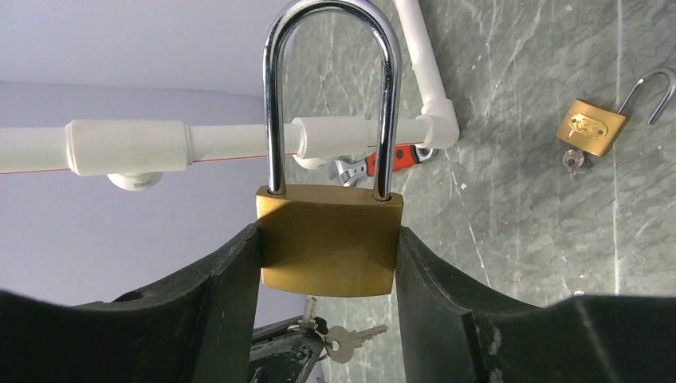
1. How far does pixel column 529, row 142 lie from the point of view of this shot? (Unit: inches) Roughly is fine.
roughly 12 inches
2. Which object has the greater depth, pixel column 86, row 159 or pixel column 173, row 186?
pixel column 173, row 186
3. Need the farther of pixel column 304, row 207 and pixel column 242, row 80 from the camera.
pixel column 242, row 80
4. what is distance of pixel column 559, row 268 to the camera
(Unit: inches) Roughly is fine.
roughly 11 inches
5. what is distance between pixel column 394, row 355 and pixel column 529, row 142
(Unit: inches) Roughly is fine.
roughly 14 inches
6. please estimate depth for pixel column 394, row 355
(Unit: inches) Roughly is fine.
roughly 20 inches
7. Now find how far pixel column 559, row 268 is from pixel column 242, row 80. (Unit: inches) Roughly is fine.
roughly 31 inches
